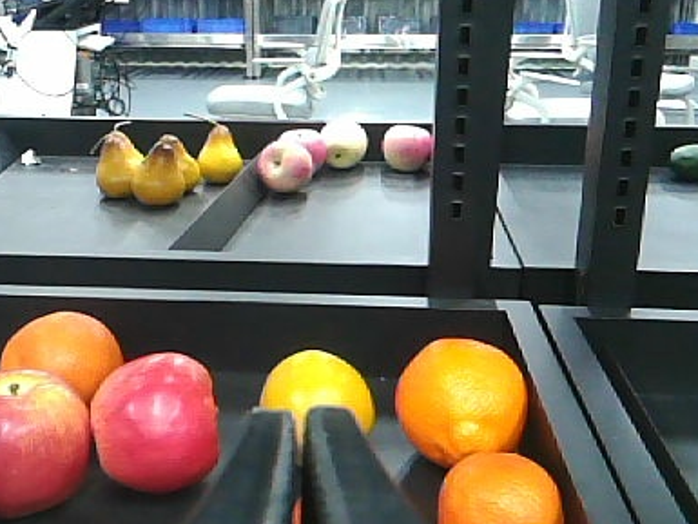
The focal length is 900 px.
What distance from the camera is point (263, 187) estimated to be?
132.6cm

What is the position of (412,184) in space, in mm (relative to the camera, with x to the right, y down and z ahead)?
(96, -119, 1393)

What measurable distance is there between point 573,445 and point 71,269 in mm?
521

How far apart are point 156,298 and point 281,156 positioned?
21.80 inches

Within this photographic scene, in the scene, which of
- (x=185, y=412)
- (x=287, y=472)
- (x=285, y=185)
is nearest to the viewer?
(x=287, y=472)

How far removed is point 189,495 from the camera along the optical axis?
617 millimetres

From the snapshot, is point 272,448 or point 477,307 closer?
point 272,448

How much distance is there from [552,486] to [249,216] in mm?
762

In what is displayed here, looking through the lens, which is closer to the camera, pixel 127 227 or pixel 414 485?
pixel 414 485

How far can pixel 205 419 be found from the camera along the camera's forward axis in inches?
23.28

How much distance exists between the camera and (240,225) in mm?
1187

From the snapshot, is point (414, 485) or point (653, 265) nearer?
point (414, 485)

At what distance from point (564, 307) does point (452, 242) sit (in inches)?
4.23

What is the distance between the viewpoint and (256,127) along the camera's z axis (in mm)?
1485

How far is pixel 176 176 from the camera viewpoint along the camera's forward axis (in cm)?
124.2

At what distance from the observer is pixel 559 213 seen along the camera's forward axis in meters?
1.257

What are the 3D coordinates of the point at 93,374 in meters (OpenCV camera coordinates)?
(-0.191, 0.084, 0.666)

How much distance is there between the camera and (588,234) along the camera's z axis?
0.779m

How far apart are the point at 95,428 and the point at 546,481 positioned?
11.22 inches

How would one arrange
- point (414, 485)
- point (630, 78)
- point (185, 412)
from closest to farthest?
point (185, 412), point (414, 485), point (630, 78)

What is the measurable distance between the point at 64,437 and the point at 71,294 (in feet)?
0.760

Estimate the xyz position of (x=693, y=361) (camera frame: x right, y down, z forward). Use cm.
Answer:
(27.9, 8.1, 76.2)

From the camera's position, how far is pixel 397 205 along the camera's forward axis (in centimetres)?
128.0
